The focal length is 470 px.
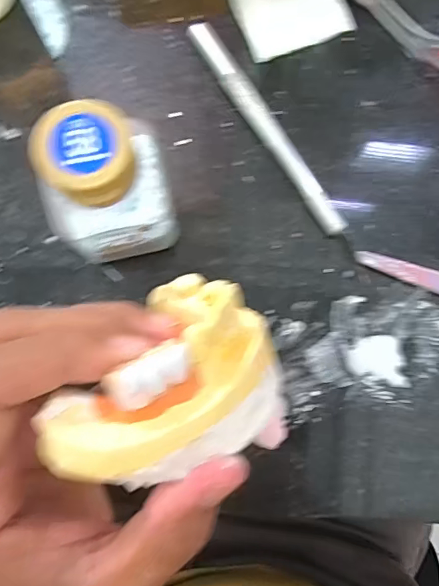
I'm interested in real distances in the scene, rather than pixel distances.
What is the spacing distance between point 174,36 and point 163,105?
0.035 m

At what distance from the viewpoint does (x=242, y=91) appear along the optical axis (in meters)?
0.218

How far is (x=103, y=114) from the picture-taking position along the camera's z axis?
14.7 cm

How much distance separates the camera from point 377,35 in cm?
22.8

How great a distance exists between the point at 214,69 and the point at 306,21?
0.172 ft

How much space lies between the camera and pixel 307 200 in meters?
0.213

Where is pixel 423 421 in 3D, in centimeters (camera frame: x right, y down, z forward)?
(9.1, 5.7, 20.6)

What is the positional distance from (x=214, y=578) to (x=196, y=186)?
32.0cm

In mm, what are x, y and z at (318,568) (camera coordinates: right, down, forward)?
(87, 243, 408)

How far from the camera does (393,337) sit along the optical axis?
0.691 ft

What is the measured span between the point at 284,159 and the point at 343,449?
5.21 inches

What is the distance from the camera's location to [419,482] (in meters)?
0.202

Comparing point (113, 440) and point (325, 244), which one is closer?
point (113, 440)

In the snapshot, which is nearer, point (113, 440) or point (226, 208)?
point (113, 440)

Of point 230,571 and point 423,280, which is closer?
point 423,280

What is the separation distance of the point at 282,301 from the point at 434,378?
7.7 cm

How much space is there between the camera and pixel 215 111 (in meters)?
0.224

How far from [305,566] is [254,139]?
0.372m

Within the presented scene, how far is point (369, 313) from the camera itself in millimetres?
212

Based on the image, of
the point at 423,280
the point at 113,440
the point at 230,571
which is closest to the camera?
the point at 113,440

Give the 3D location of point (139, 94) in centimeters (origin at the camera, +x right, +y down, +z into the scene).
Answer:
(-3.7, -9.2, 22.2)

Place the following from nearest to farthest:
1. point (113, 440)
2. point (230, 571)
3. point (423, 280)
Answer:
point (113, 440) → point (423, 280) → point (230, 571)

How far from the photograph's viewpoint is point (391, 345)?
21.0 centimetres
